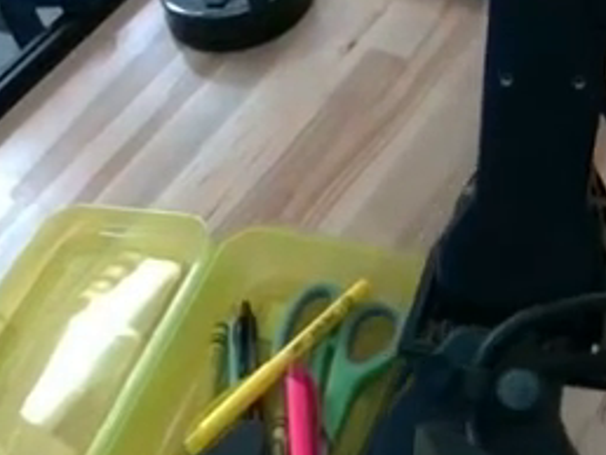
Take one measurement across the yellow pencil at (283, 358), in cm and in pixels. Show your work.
Physical size ≈ 14.0 cm
Endpoints: (186, 449), (366, 283)
Apparent size = √((366 − 186)² + (449 − 283)²) = 245 px
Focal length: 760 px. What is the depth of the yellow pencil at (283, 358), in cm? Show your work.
Depth = focal length × physical size ÷ apparent size = 760 × 14.0 ÷ 245 = 43.4 cm
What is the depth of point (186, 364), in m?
0.437
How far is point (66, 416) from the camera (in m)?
0.446
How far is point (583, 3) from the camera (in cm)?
23.4
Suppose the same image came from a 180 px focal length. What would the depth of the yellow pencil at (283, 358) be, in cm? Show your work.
Depth = focal length × physical size ÷ apparent size = 180 × 14.0 ÷ 245 = 10.3 cm
